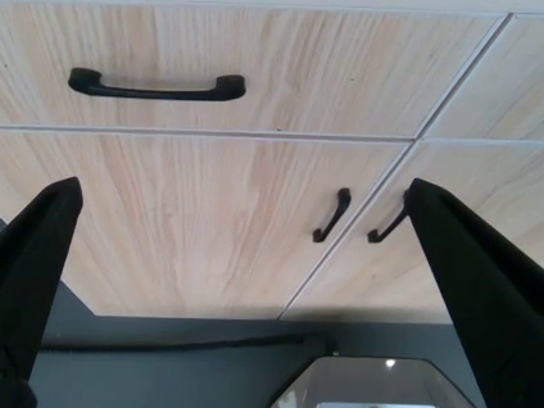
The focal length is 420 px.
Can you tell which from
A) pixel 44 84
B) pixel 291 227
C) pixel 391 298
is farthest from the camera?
pixel 391 298

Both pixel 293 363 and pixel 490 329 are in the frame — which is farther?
pixel 293 363

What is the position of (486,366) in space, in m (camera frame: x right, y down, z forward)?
(0.047, 0.036, 0.103)

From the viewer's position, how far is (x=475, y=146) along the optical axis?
41.9 cm

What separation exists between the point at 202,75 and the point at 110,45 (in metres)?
0.067

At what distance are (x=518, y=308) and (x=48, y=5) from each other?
28.3 centimetres

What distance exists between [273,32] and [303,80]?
5.1 cm

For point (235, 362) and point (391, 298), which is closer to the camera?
point (391, 298)

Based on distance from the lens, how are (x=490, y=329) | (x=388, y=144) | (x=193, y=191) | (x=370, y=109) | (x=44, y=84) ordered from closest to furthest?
(x=490, y=329)
(x=44, y=84)
(x=370, y=109)
(x=388, y=144)
(x=193, y=191)

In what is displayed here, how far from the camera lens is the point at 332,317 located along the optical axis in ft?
3.344

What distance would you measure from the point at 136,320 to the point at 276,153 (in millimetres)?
744

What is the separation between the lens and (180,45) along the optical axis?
0.942ft

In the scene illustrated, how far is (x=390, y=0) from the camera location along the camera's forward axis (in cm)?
27.2

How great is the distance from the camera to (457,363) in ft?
3.608

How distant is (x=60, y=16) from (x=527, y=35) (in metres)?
0.303

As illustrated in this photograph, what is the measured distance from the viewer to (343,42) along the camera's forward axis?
0.298 metres

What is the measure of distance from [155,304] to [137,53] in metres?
0.672

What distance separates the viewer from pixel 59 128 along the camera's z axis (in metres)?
0.354

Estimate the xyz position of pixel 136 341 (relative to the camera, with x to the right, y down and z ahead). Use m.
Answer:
(-0.314, 0.321, 0.970)

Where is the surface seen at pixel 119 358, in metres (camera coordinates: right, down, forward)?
(-0.348, 0.356, 0.952)

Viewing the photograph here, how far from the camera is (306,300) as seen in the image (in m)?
0.874

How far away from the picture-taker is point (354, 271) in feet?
2.350

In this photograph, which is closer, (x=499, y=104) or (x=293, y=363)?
(x=499, y=104)
